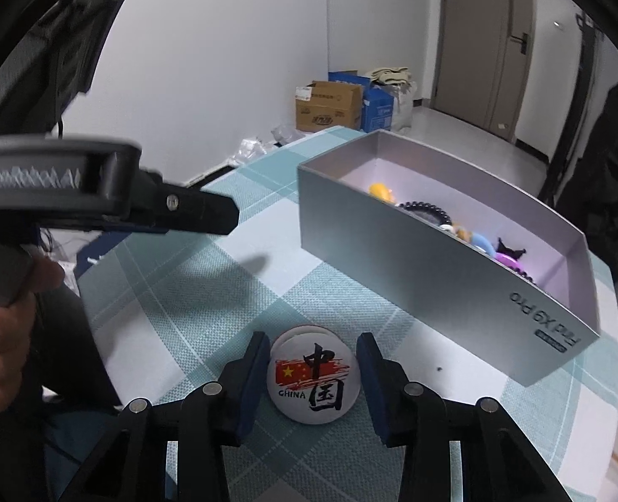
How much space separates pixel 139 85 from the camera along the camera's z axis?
57.0cm

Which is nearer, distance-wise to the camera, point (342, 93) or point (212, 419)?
point (212, 419)

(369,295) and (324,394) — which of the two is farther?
(369,295)

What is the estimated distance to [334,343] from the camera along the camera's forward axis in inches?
4.17

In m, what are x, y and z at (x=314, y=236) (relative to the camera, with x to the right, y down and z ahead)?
(0.004, -0.009, 0.162)

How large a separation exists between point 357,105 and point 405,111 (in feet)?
1.71

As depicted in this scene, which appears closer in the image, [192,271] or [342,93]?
[192,271]

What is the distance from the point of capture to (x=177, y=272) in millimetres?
165

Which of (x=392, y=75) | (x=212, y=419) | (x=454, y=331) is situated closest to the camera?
(x=212, y=419)

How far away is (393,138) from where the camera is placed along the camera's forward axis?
0.18 m

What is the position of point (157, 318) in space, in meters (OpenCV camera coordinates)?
(-0.096, 0.040, 0.139)

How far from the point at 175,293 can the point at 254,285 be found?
5.5cm

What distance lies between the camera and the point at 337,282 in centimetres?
15.9

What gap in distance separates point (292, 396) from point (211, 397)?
0.04 m

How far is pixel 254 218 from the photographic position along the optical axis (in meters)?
0.20

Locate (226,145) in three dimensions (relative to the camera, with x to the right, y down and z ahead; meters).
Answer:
(-0.338, -0.436, 0.968)

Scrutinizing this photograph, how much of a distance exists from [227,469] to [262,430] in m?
0.03

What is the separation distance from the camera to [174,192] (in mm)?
82

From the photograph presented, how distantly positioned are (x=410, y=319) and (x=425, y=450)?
0.321 ft

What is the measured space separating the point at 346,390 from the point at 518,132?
252.0 cm

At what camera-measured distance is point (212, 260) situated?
0.567 ft

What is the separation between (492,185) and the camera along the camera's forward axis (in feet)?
0.48

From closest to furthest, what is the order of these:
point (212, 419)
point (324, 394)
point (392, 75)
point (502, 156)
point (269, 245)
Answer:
1. point (212, 419)
2. point (324, 394)
3. point (269, 245)
4. point (392, 75)
5. point (502, 156)
